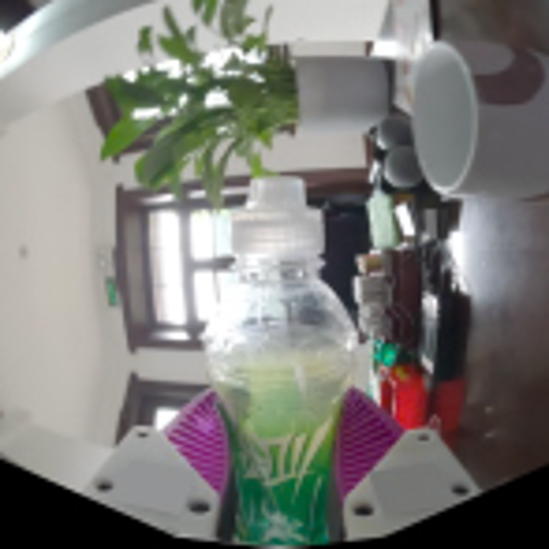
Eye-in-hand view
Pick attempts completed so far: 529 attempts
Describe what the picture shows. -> A gripper with purple ridged fingers holds a plastic bottle with a green label, in a room that appears turned sideways, with a leafy plant, a white mug and assorted items on a dark table.
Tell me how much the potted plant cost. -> I can't tell the plant's price from a photo.
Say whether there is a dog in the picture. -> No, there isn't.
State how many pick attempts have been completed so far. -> So far, 529 pick attempts have been completed.
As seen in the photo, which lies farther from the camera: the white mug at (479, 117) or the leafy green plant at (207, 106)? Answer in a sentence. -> Between the white mug at (479, 117) and the leafy green plant at (207, 106), the more distant from the lens is the leafy green plant.
